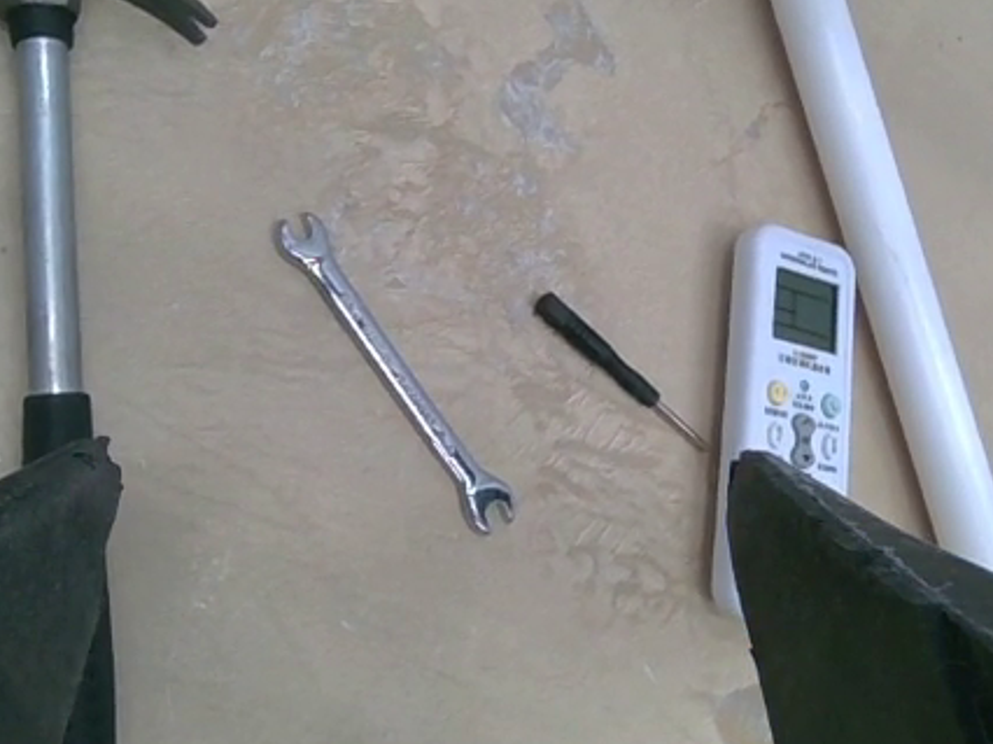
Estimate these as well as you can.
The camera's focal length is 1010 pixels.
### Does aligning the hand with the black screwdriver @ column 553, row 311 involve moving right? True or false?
true

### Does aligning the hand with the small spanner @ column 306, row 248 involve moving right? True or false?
false

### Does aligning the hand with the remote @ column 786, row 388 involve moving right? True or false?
true

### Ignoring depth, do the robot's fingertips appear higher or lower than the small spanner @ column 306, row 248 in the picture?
lower

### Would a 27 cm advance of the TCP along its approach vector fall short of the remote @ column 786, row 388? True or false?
false

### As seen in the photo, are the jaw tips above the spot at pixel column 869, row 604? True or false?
true

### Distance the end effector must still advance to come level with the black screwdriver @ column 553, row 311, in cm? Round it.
12 cm

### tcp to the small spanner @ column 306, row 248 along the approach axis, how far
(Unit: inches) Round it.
5 in

